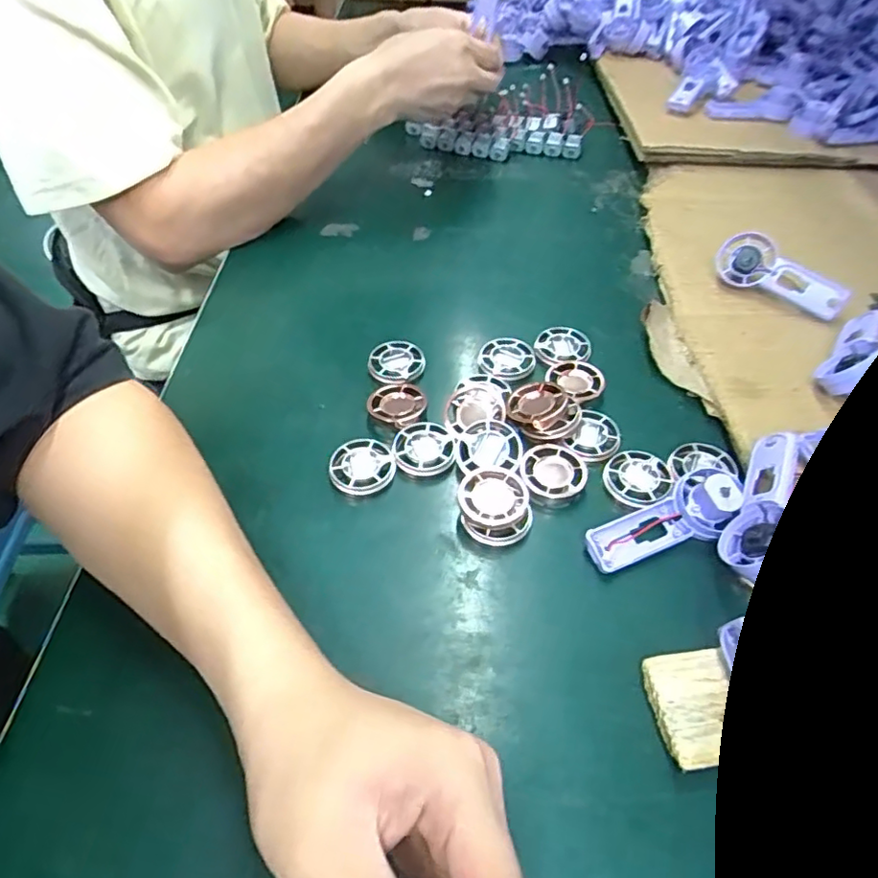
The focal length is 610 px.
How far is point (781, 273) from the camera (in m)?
0.441
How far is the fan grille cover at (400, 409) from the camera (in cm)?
40.2
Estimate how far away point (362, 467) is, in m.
0.365
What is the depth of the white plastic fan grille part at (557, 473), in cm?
36.2
